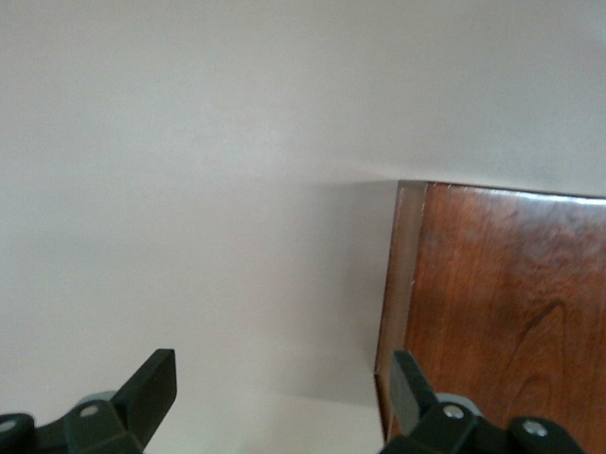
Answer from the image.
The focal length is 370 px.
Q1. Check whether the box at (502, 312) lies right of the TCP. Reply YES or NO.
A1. YES

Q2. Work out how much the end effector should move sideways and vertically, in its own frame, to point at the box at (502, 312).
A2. 227 millimeters to the right; 49 millimeters down

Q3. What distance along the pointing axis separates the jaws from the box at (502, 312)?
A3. 236 millimeters

